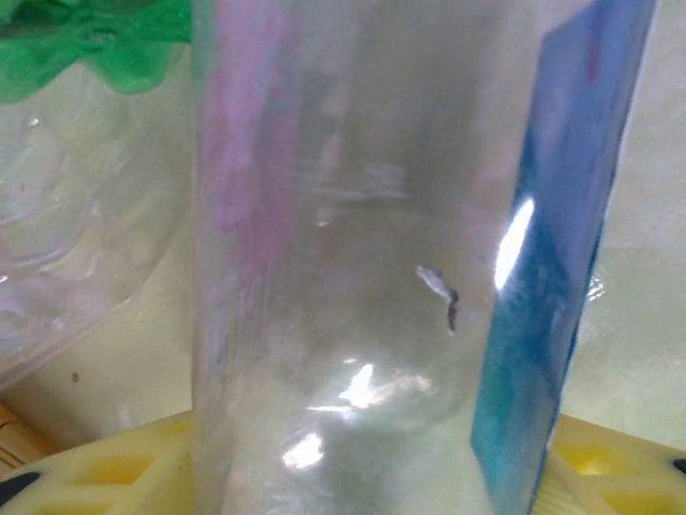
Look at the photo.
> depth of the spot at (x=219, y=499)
around 3.4 in
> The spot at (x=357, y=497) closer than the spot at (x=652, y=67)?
nope
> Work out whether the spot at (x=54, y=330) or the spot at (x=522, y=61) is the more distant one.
the spot at (x=54, y=330)
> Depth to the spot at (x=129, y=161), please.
around 4.2 in
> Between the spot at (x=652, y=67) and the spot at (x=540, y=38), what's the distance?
around 0.9 in
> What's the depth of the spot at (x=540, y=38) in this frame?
around 3.5 in
